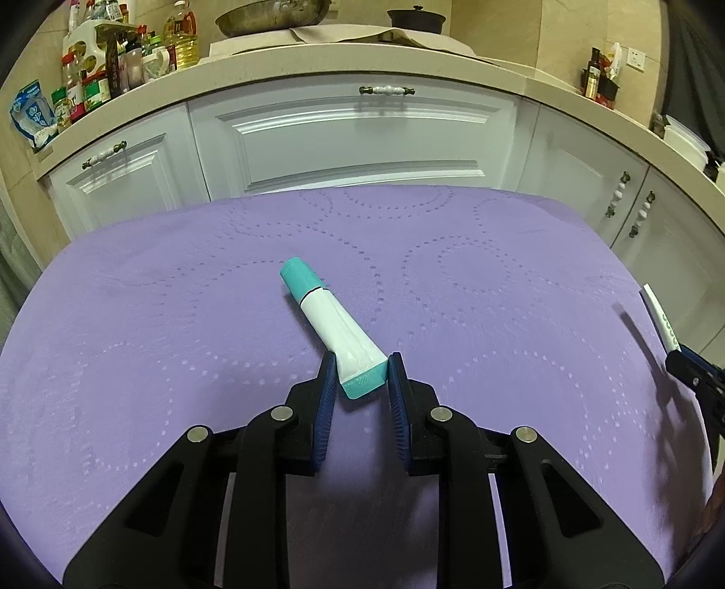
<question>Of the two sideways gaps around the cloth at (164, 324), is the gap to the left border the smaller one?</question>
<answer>yes</answer>
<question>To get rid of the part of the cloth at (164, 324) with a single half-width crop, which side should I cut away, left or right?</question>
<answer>left</answer>
